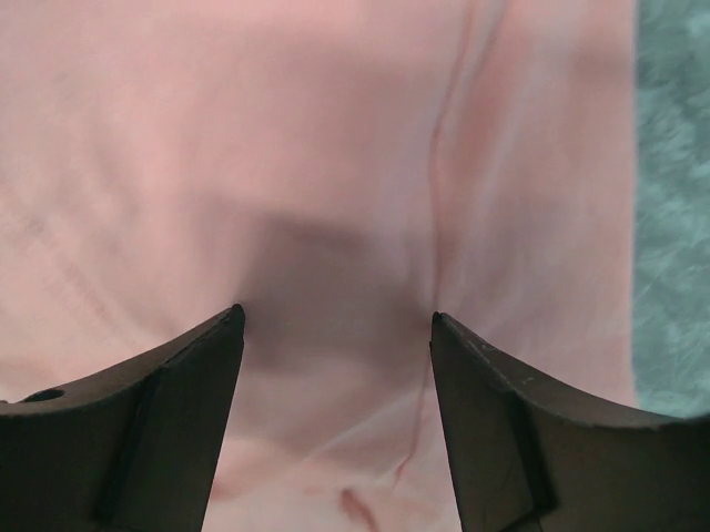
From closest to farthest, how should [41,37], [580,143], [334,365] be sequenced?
1. [41,37]
2. [580,143]
3. [334,365]

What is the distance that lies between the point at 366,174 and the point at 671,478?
11.9 centimetres

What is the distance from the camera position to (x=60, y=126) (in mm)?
132

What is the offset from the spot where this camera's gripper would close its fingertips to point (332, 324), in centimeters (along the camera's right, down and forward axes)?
(-0.2, 0.3, 1.4)

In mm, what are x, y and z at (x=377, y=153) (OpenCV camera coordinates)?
(8, -38, 143)

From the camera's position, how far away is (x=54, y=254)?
0.15 metres

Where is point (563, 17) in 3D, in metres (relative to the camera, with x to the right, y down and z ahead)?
(0.065, -0.078, 0.133)

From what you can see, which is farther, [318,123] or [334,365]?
[334,365]

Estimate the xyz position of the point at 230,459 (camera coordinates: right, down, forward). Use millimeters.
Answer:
(-51, 80, 180)

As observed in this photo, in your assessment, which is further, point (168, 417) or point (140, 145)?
point (140, 145)

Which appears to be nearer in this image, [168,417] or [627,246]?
[168,417]

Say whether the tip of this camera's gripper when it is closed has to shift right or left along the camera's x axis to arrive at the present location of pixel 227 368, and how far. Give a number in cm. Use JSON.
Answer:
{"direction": "left", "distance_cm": 3.2}

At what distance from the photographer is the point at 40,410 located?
0.06 m

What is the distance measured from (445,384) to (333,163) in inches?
3.07

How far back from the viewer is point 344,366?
0.17m

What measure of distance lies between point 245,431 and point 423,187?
0.391 ft

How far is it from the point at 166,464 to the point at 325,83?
0.11m

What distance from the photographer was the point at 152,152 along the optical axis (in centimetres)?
13.7

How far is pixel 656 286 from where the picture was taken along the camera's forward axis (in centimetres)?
17.1

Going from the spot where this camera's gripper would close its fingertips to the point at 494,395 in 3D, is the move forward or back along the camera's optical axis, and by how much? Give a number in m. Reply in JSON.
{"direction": "back", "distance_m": 0.066}

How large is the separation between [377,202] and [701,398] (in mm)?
176

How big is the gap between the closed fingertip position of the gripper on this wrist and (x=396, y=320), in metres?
0.03

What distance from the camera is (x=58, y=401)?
7.0 centimetres

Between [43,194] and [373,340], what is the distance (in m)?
0.12

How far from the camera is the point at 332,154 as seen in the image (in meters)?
0.14

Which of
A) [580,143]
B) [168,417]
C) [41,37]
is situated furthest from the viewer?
[580,143]

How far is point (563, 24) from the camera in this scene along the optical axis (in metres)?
0.13
